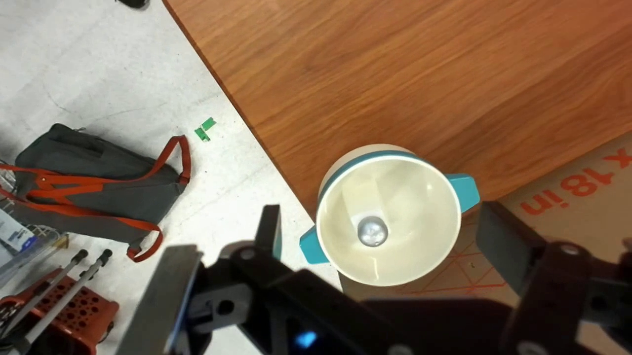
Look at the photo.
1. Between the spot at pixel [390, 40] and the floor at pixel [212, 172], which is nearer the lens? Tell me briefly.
Closer: the spot at pixel [390, 40]
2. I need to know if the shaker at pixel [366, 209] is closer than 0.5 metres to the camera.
yes
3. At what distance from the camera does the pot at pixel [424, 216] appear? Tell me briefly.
Maybe 0.363 metres.
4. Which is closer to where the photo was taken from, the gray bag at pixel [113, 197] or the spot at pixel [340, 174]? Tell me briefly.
Looks like the spot at pixel [340, 174].
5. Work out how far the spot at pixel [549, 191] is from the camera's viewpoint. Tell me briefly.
Its depth is about 0.372 metres.
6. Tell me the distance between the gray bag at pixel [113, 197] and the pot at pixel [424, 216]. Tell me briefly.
Around 0.910 metres, point to point.
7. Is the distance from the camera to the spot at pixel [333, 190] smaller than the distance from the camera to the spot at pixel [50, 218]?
yes
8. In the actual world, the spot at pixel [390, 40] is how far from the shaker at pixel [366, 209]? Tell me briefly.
Straight line: 0.151 metres.
